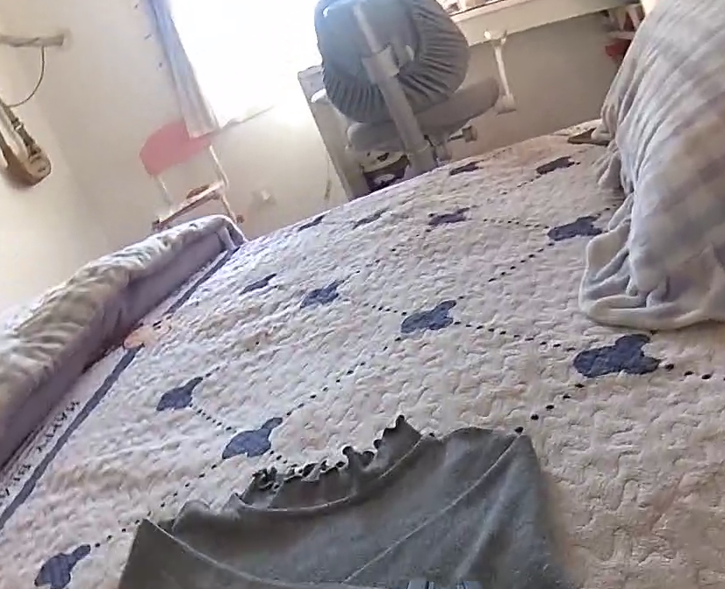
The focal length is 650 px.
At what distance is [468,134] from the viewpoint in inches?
74.87

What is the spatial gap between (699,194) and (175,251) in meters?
1.036

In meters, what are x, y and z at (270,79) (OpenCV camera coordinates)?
(-0.401, -0.925, 2.692)

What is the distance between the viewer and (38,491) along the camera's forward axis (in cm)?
69.5

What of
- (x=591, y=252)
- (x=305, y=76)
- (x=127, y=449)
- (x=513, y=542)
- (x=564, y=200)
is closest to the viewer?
(x=513, y=542)

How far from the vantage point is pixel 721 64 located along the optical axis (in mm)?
498

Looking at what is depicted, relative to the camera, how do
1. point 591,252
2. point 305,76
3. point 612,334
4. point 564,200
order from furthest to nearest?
1. point 305,76
2. point 564,200
3. point 591,252
4. point 612,334

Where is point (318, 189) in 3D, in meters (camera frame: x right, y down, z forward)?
(-0.193, -0.454, 2.797)

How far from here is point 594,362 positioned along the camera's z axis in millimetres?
453

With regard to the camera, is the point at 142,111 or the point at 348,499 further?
the point at 142,111

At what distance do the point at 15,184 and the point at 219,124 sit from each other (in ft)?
3.129

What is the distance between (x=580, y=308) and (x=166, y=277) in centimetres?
91.6

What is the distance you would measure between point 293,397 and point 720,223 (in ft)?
1.346

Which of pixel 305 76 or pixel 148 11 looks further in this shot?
pixel 148 11

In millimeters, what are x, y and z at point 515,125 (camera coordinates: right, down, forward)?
(463, -546, 2000)

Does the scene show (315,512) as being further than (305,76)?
No

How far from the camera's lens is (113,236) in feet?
10.002

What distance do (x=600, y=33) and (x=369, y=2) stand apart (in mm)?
1180

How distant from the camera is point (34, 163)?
269.8 centimetres

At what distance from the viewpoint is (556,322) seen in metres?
0.537

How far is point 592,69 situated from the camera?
2359 mm

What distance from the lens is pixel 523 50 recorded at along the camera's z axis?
93.31 inches

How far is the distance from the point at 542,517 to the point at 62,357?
0.872m
